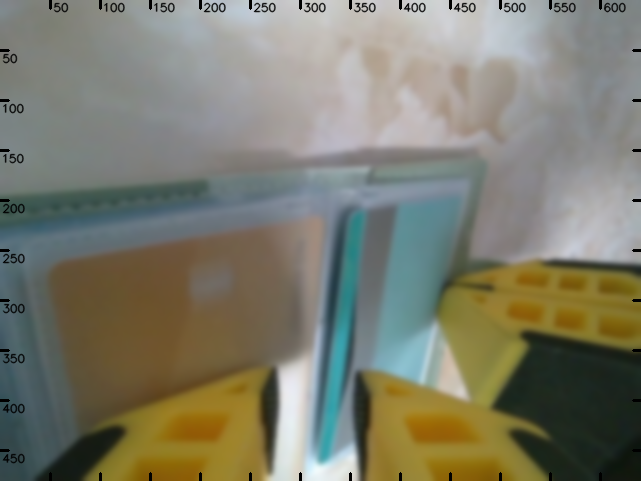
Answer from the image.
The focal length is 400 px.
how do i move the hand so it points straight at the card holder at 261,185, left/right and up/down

left 1.3 centimetres, up 4.4 centimetres

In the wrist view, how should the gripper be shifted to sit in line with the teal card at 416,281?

right 3.4 centimetres, up 0.2 centimetres

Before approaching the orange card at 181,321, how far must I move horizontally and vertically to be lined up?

left 3.0 centimetres, up 1.9 centimetres

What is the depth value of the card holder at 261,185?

9.1 centimetres

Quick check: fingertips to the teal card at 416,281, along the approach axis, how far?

4.6 centimetres

